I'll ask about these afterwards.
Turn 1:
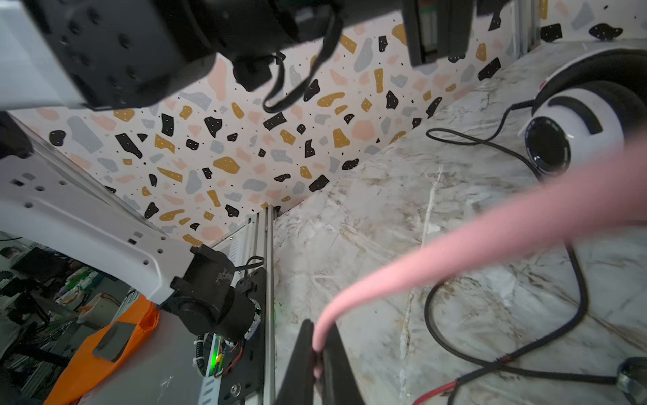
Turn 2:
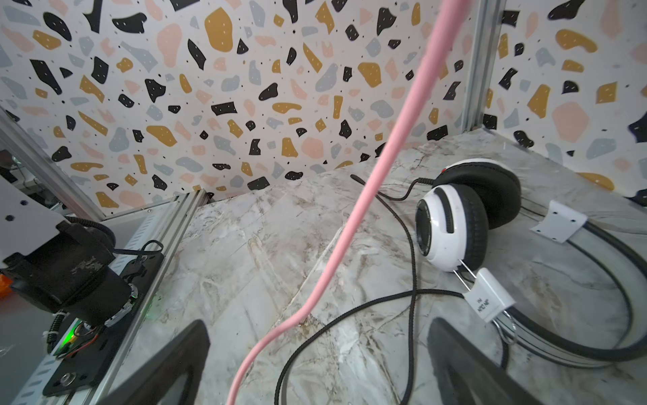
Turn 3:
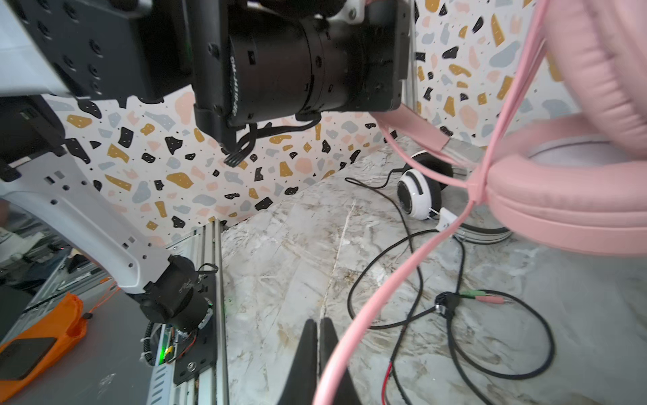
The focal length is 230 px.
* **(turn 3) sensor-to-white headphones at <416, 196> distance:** 42.6 cm.
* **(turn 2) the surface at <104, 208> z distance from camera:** 61.1 cm.
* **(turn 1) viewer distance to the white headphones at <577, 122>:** 22.3 cm.
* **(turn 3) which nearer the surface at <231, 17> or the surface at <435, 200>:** The surface at <231, 17>.
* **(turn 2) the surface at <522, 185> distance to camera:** 37.4 cm.
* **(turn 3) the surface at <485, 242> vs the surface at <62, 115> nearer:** The surface at <485, 242>.
